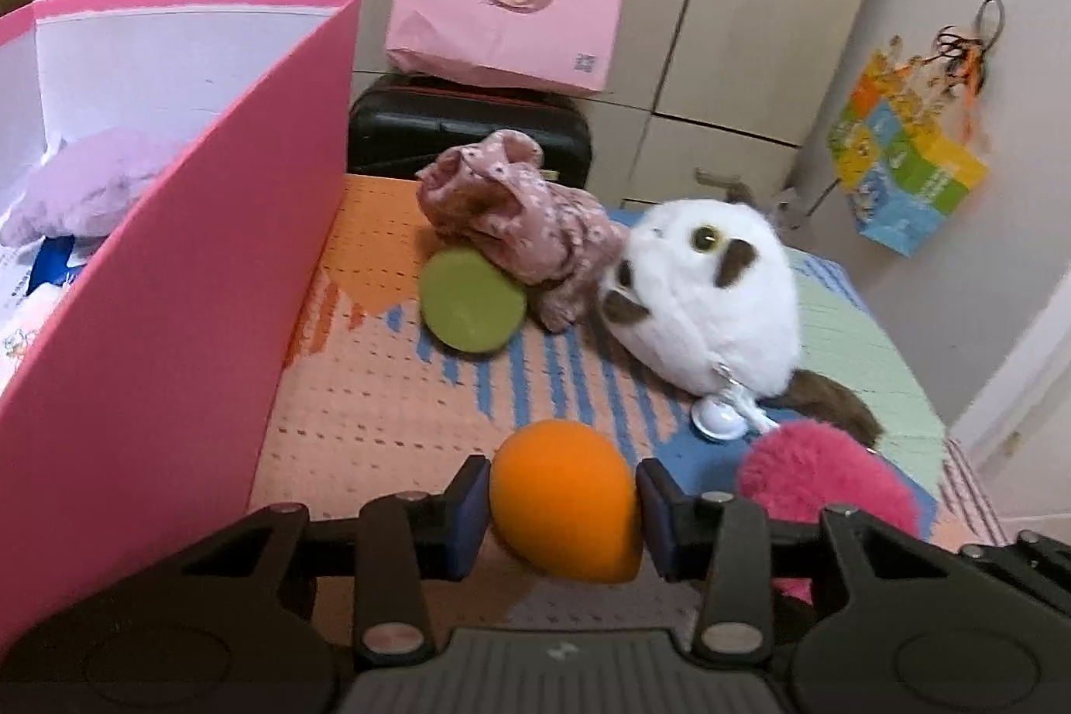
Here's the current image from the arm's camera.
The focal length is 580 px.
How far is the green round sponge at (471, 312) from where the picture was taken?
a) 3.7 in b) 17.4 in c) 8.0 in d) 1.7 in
c
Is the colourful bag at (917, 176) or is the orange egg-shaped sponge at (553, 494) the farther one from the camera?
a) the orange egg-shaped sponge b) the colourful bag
b
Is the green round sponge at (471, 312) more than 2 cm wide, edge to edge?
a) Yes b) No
a
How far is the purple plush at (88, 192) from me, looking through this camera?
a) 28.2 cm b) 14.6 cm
b
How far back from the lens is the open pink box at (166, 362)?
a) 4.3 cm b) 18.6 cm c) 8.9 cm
c
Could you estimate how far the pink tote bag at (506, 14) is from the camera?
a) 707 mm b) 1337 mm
a
